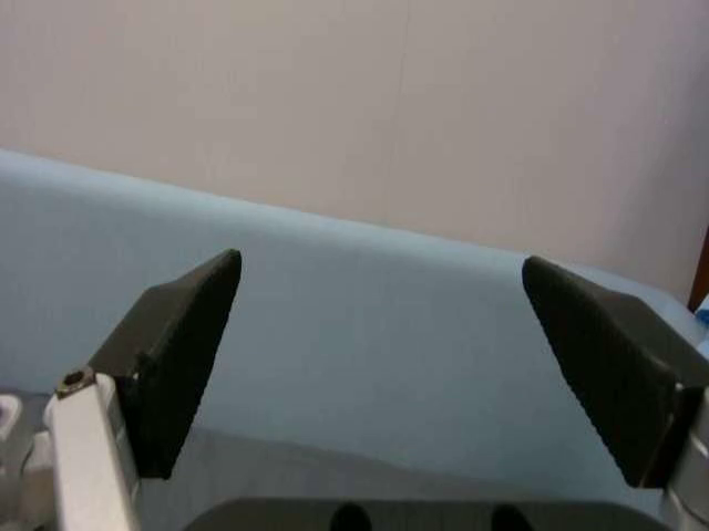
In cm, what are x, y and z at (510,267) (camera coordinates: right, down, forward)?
(18.8, -0.1, 42.3)

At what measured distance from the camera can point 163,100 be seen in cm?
49.7

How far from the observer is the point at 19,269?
41.6cm

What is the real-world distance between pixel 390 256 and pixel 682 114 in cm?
46.8

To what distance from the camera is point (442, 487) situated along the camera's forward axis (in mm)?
475

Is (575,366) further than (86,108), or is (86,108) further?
(86,108)

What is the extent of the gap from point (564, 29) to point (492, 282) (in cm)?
29.7

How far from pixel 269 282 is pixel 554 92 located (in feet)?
1.418

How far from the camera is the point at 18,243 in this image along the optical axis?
41.3cm

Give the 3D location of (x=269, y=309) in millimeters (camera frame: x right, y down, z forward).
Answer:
(-97, 37, 426)

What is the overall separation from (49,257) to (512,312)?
545 mm

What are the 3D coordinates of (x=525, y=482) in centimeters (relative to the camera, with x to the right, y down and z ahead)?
(23.5, 21.7, 48.0)

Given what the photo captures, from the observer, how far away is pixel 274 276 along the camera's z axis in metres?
0.419

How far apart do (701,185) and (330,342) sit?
0.562 meters

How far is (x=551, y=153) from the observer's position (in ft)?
1.652

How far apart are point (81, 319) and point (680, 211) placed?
817 millimetres

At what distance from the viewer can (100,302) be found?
0.425m

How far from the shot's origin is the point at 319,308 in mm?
425

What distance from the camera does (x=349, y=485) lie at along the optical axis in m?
0.459

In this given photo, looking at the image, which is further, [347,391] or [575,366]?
[347,391]

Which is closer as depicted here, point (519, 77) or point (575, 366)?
point (575, 366)
